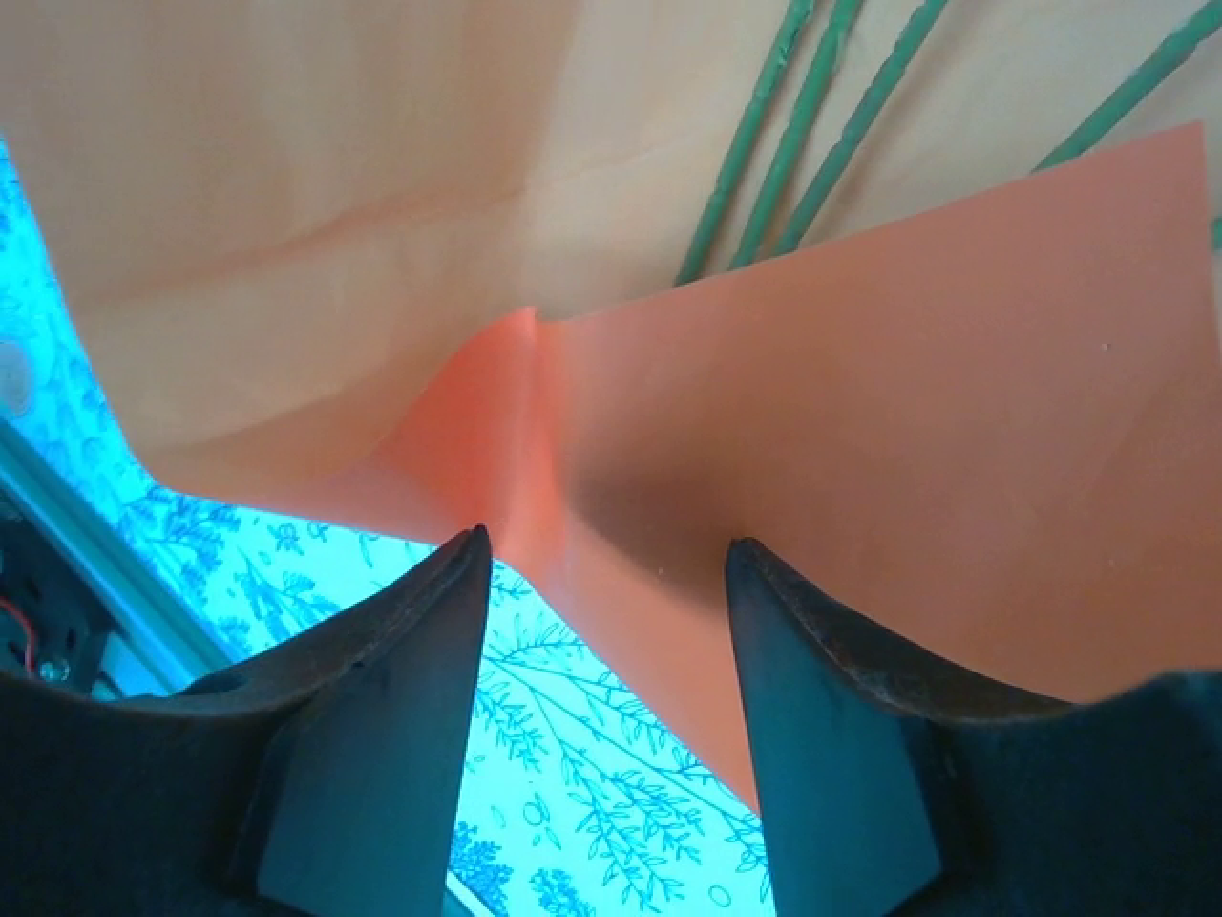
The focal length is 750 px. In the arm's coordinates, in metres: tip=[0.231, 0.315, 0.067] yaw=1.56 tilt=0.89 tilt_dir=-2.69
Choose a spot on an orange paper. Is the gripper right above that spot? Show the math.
Orange paper: pixel (951, 405)
Where the gripper would land: (704, 512)
Gap right in the picture ≈ 0.058 m
Gap up in the picture ≈ 0.029 m
Picture right, in the arm's axes = (cos(yaw), sin(yaw)) = (cos(1.56), sin(1.56)) = (0.011, 1.000)
Picture up, in the arm's axes = (-sin(yaw), cos(yaw)) = (-1.000, 0.011)
Move = gap right * picture right + gap up * picture up = 0.058 * (0.011, 1.000) + 0.029 * (-1.000, 0.011) = (-0.028, 0.058) m
Goal = tip + move = (0.231, 0.315) + (-0.028, 0.058) = (0.203, 0.373) m
Distance to move = sqrt((-0.028)^2 + 0.058^2) = 0.064 m
Lined up (within 0.02 m)? 0.064 >= 0.02, so no
